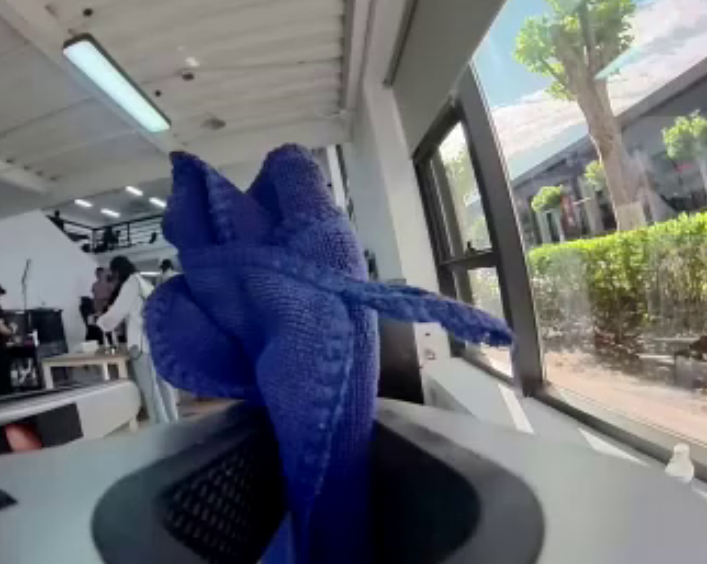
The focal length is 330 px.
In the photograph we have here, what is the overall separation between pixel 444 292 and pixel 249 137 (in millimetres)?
2663

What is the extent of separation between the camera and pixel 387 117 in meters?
2.399

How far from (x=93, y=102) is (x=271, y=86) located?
5.174 feet

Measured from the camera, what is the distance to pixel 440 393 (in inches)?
73.75

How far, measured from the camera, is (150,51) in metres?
1.720

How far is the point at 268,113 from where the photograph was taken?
3042 millimetres

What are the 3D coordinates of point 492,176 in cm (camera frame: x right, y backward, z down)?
(66.7, -146.1, -48.2)

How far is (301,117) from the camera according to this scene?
3263 millimetres

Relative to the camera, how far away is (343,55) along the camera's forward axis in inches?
90.59

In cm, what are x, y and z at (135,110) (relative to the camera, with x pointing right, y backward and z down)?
(-157.1, -187.6, -120.1)

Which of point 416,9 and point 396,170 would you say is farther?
point 396,170

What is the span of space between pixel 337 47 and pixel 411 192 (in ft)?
4.336

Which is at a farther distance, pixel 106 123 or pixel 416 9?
pixel 106 123

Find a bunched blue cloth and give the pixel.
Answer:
[273, 330]

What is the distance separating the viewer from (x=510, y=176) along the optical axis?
1483mm

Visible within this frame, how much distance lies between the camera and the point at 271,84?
2.555m

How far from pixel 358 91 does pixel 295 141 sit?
1.132m

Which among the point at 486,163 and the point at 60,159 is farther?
the point at 60,159
